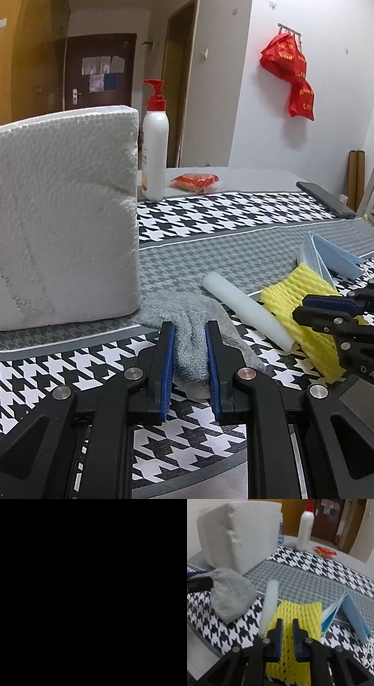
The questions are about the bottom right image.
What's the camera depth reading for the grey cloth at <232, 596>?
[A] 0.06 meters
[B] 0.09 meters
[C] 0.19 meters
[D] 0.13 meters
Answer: D
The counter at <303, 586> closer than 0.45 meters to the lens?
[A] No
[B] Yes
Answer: B
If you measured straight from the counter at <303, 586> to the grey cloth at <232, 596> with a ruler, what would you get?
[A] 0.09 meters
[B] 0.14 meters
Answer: B
